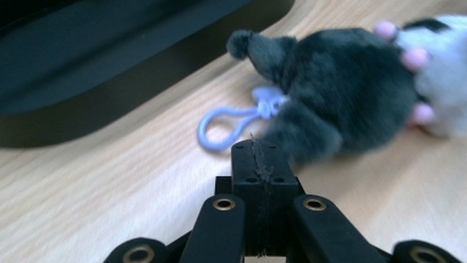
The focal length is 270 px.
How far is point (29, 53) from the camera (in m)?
0.196
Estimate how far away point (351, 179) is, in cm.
14.0
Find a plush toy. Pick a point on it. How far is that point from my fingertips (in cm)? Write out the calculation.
Where the fingertips would meet: pixel (250, 164), depth ≈ 11.4 cm
Plush toy: pixel (441, 43), depth ≈ 12.4 cm
Ahead = object depth - fingertip depth = 12.4 - 11.4 = 1.0 cm
Right of the fingertips ≈ 9.1 cm
Down from the fingertips ≈ -5.6 cm
Distance = √(ahead² + right² + down²) = √(1.0² + 9.1² + (-5.6)²) = 10.7 cm
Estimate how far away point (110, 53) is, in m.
0.194
